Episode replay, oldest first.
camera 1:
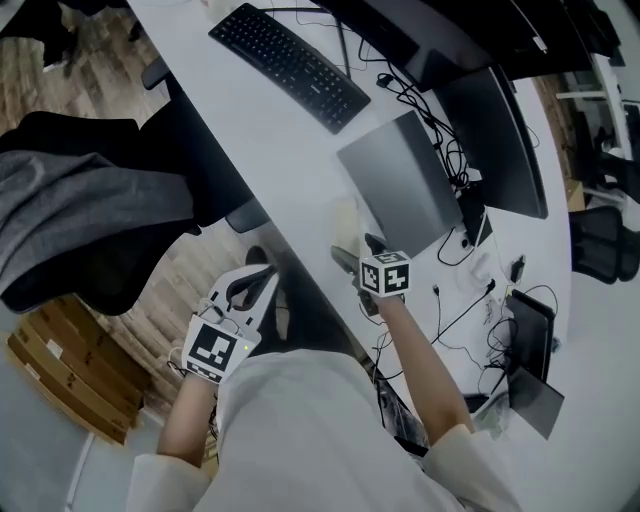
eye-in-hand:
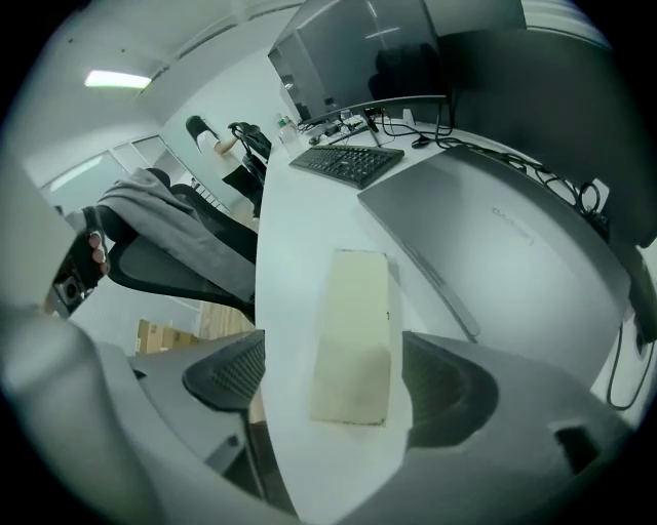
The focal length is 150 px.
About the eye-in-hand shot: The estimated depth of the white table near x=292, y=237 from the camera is 28 centimetres.
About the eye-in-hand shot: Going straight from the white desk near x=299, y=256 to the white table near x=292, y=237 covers 6 centimetres.
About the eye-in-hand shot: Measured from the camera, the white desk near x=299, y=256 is 25 centimetres away.
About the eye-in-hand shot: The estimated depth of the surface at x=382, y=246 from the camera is 19 centimetres.
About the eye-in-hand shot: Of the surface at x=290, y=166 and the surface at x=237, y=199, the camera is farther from the surface at x=237, y=199.
